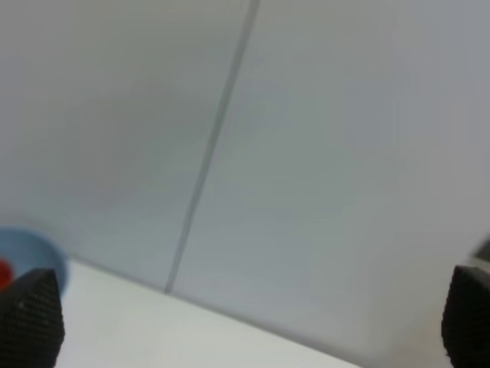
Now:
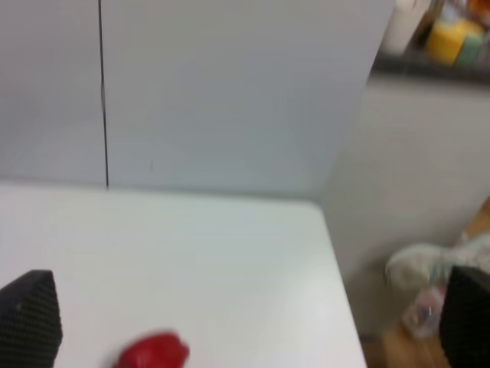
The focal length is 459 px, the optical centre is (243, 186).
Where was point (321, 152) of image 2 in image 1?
[389, 327]
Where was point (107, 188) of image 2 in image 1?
[165, 293]
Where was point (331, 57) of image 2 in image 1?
[423, 249]
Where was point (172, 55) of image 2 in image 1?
[262, 204]
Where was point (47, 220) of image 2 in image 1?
[100, 317]
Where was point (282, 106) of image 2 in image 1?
[358, 276]
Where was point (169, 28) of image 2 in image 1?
[266, 183]
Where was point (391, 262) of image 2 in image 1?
out of view
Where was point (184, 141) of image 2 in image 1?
[251, 276]
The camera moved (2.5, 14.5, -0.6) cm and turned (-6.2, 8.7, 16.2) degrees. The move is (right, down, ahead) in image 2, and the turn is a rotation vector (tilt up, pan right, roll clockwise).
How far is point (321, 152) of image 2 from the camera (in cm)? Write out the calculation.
In image 1: (389, 327)
Lens distortion: small
With the camera's turn undone = (389, 327) rotated by (6.2, -8.7, -16.2) degrees = (338, 237)
Disparity in y = 237 - 152 = 85 px
Pixels from centre = 237 - 186 = 51 px
Depth = (focal length * move down - pixels from centre * move ahead) / disparity = (459 * 14.5 - 51 * (-0.6)) / 85 = (6655.5 - (-30.6)) / 85 = 6686.1 / 85 = 78.7 cm
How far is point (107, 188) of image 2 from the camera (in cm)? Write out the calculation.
In image 1: (165, 293)
Lens distortion: small
With the camera's turn undone = (165, 293) rotated by (6.2, -8.7, -16.2) degrees = (121, 272)
Disparity in y = 272 - 188 = 84 px
Pixels from centre = 272 - 186 = 86 px
Depth = (focal length * move down - pixels from centre * move ahead) / disparity = (459 * 14.5 - 86 * (-0.6)) / 84 = (6655.5 - (-51.6)) / 84 = 6707.1 / 84 = 79.8 cm
